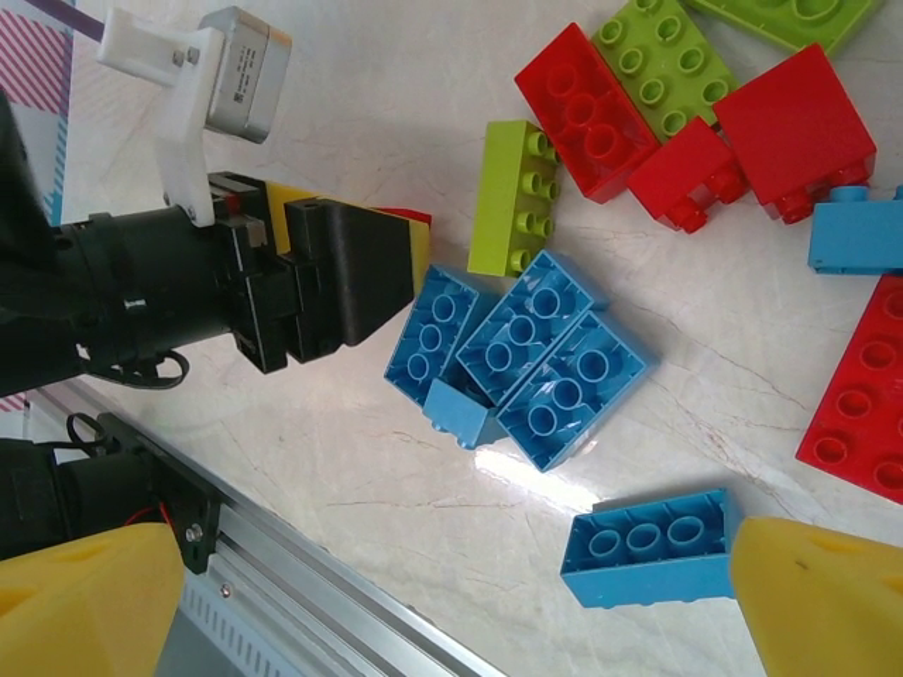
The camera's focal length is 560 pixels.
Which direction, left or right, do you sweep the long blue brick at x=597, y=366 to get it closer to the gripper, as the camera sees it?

left

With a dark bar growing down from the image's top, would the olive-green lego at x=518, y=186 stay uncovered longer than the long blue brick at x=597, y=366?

no

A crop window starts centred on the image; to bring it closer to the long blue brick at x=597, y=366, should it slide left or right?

right

